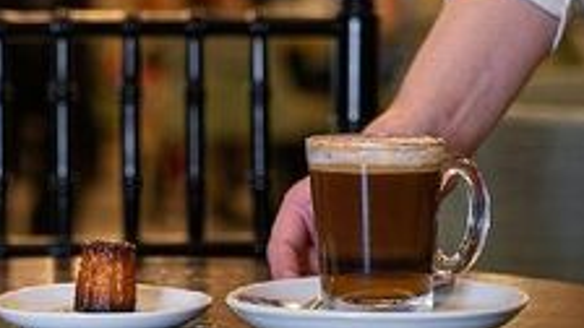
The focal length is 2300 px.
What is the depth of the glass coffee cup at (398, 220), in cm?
133.2
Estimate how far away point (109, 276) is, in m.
1.405
